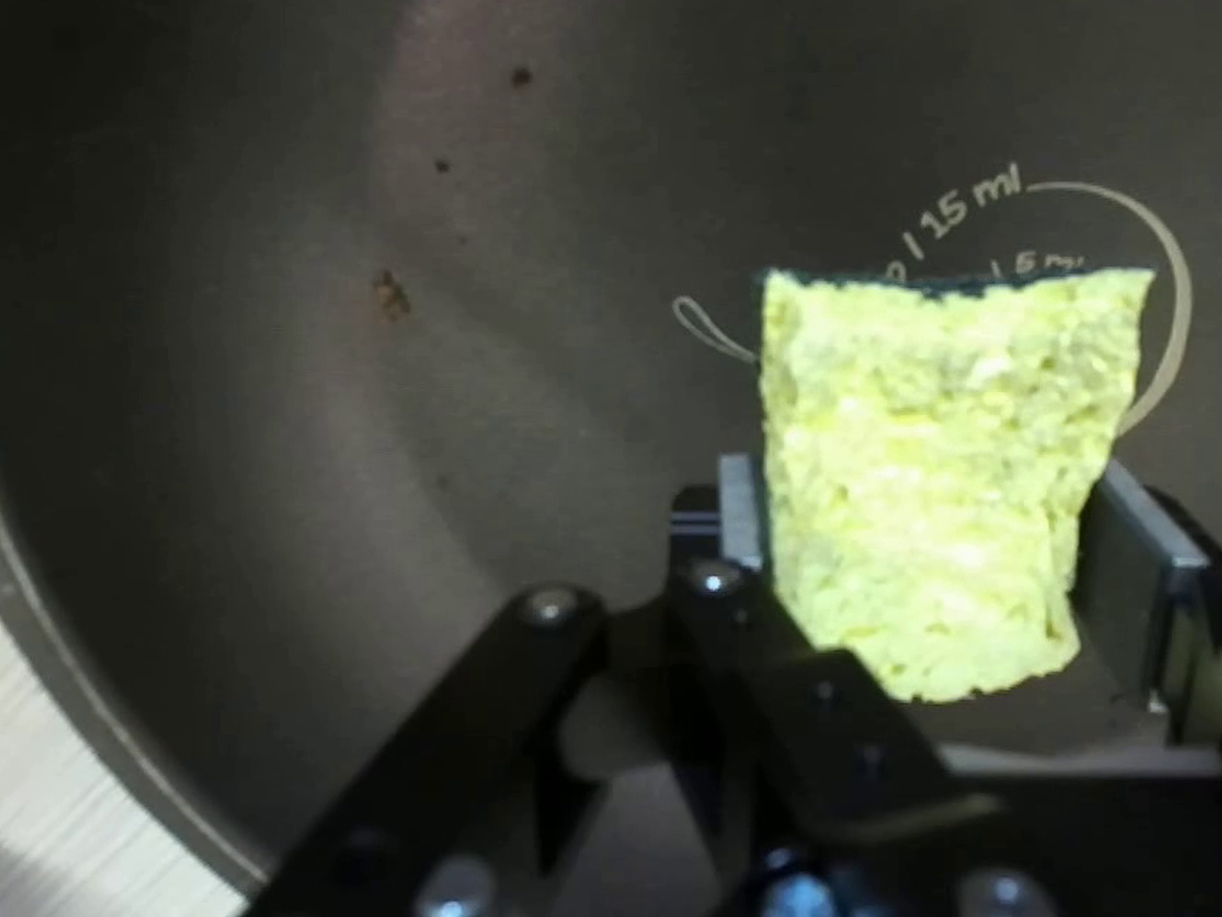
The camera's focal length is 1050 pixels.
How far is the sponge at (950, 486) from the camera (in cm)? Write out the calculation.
Physical span: about 4.8 cm
Edge pixels: (767, 488), (1092, 485)
Span in the image = sqrt((1092 - 767)^2 + (488 - 485)^2) = 325 px
Depth = focal length * physical span / span in the image = 1050 * 4.8 / 325 = 15.5 cm
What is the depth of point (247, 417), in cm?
18.5
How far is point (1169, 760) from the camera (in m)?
0.103
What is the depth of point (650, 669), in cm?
11.7
